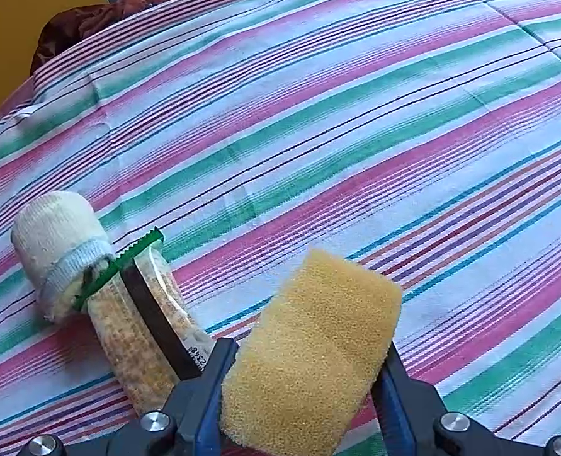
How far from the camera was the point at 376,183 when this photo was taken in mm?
199

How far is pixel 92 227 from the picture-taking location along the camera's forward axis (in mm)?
198

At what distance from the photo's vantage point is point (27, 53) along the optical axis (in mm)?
653

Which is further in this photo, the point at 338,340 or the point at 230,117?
the point at 230,117

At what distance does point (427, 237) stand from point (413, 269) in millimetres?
19

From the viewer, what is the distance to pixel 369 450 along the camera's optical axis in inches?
5.35

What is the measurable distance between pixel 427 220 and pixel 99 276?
171mm

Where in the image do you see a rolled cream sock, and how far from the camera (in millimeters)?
(62,238), 184 millimeters

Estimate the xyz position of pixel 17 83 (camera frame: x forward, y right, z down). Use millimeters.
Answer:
(688, -600, -332)

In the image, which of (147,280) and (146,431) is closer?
(146,431)

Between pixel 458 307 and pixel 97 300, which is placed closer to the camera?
pixel 458 307

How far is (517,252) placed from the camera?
6.33 inches

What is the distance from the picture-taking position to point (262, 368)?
99 mm

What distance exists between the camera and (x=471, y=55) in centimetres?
23.2

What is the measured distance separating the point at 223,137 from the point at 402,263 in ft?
0.45

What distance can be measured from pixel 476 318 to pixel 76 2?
0.87 meters

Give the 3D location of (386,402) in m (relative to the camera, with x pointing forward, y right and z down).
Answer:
(0.092, 0.027, 0.046)

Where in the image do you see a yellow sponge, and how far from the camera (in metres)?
[311, 364], 0.099 metres

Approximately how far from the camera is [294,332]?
4.10 inches
